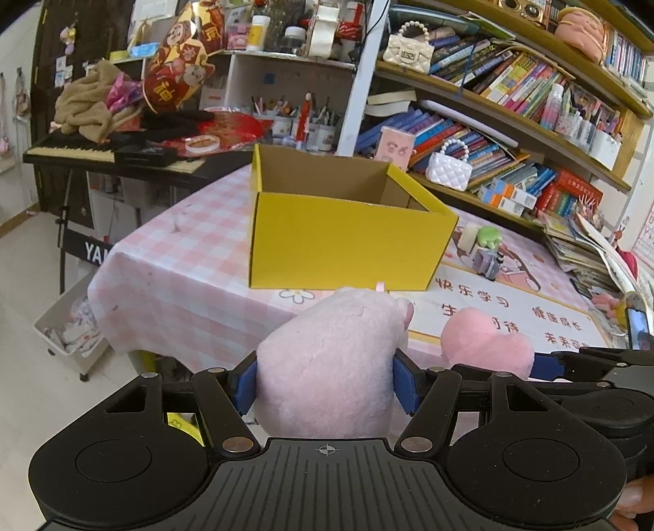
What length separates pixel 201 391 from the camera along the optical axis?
8.1 cm

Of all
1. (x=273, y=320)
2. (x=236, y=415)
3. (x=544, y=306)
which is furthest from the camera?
(x=544, y=306)

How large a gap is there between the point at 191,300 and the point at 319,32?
2.209 feet

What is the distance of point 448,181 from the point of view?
772mm

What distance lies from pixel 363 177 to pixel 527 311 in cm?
36.4

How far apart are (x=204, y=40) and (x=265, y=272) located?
810mm

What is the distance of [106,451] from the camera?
0.05 meters

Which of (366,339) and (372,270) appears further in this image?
(372,270)

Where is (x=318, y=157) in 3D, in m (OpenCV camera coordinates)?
(-0.017, -0.200, 0.464)

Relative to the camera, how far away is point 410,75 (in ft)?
2.08

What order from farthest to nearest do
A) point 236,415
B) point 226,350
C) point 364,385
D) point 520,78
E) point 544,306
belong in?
point 520,78 → point 544,306 → point 226,350 → point 364,385 → point 236,415

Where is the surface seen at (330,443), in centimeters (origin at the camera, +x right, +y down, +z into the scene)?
(0.0, 3.6, 6.1)

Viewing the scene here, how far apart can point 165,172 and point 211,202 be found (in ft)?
0.67

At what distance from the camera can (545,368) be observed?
16.4cm

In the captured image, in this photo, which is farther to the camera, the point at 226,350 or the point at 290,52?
the point at 290,52

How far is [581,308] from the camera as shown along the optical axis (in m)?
0.50

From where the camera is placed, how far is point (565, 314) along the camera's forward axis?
462mm

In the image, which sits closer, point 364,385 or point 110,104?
point 364,385

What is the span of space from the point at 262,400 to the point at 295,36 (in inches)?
38.81

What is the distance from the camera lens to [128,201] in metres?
1.03

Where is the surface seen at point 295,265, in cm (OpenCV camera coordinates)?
(-3.7, -1.7, 33.1)

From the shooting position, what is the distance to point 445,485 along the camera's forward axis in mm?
46

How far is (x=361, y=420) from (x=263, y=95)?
3.738ft
